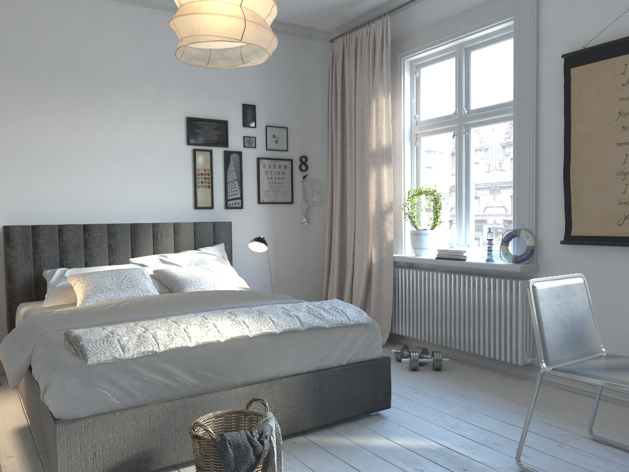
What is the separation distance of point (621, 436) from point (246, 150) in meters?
3.51

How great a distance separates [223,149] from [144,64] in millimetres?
910

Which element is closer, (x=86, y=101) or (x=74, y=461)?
(x=74, y=461)

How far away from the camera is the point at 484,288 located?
3727mm

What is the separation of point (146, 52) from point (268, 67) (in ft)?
3.61

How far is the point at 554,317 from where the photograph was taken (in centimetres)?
233

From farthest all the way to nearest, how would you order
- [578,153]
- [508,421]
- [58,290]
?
[58,290] → [578,153] → [508,421]

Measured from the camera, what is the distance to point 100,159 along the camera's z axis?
4162mm

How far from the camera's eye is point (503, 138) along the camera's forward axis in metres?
3.83

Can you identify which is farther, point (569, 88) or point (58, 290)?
point (58, 290)

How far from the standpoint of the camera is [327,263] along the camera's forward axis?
4961 mm

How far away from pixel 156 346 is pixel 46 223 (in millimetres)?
2239

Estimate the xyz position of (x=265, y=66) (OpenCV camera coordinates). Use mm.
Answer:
(-445, -1617, 4897)

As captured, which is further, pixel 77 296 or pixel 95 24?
pixel 95 24

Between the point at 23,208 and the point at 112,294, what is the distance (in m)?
1.12

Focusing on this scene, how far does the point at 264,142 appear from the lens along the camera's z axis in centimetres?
492

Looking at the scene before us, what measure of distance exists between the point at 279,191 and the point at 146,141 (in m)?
1.26

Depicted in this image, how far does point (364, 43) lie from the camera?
453 centimetres

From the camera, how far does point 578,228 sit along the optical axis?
3239 millimetres

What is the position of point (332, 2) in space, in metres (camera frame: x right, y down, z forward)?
(0.14, -1.99, 4.44)

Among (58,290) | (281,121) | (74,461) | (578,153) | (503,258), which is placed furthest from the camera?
(281,121)

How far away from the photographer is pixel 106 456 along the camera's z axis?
7.01 ft

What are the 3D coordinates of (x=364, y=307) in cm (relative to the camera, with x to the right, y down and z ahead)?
(42, 52, 458)
